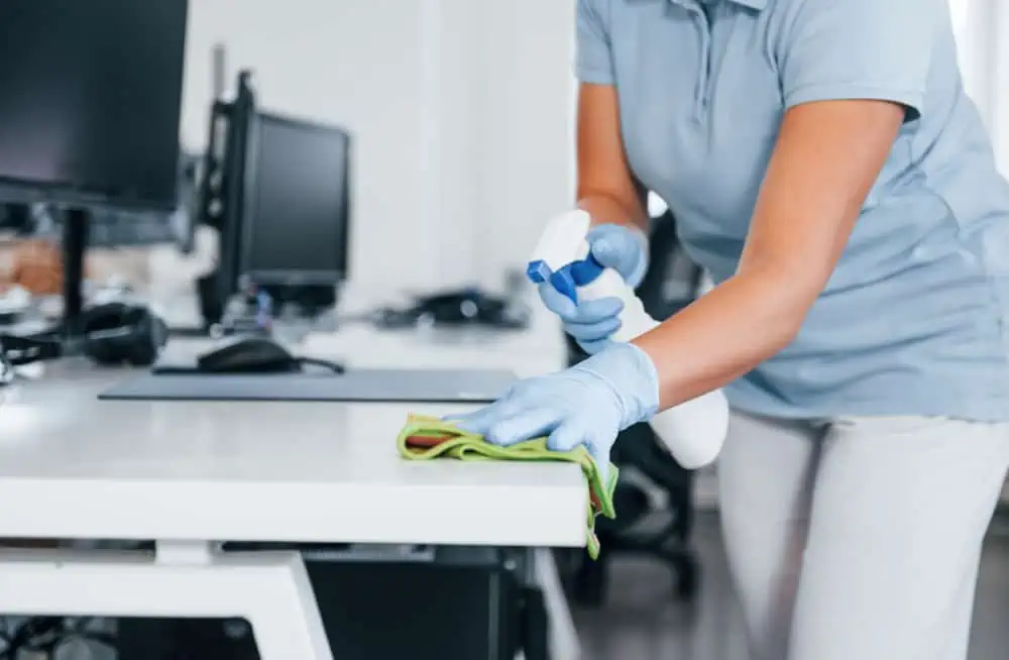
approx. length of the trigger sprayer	0.26 m
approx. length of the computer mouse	0.11 m
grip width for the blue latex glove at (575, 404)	0.09 m
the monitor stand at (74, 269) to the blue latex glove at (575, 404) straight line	1.03 m
